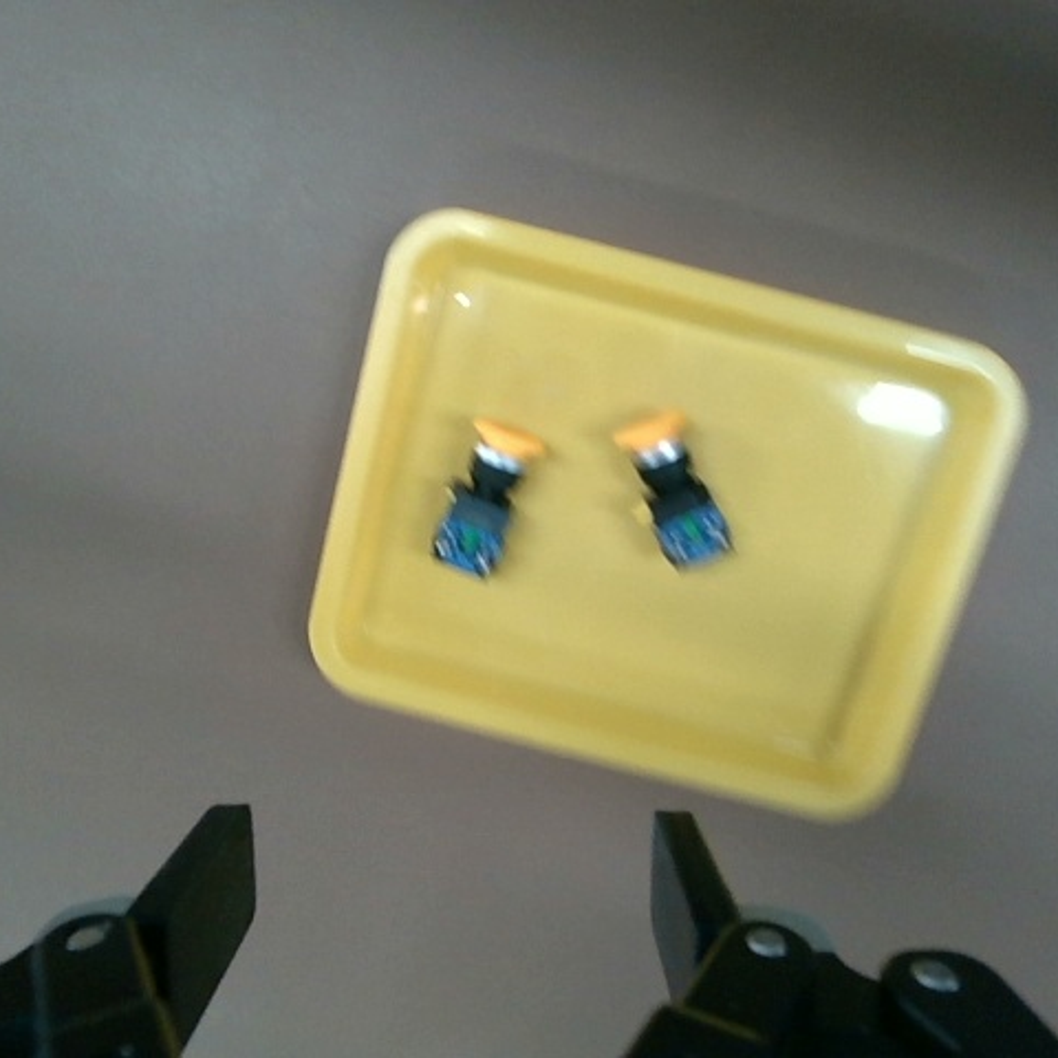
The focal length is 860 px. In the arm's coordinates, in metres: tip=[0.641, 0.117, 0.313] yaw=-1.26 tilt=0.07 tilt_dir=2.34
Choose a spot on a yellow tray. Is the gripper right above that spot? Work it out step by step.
Yellow tray: pixel (765, 673)
Where the gripper would land: (523, 554)
Offset right in the picture ≈ 0.138 m
Offset up in the picture ≈ -0.071 m
Picture right, in the arm's axes = (cos(yaw), sin(yaw)) = (cos(-1.26), sin(-1.26)) = (0.306, -0.952)
Picture up, in the arm's axes = (-sin(yaw), cos(yaw)) = (0.952, 0.306)
Move = offset right × picture right + offset up × picture up = 0.138 × (0.306, -0.952) + (-0.071) × (0.952, 0.306) = (-0.025, -0.153) m
New position = tip + move = (0.641, 0.117) + (-0.025, -0.153) = (0.616, -0.036) m
Length of the move = √((-0.025)² + (-0.153)²) = 0.155 m
Lined up (within 0.02 m)? 0.155 ≥ 0.02, so no
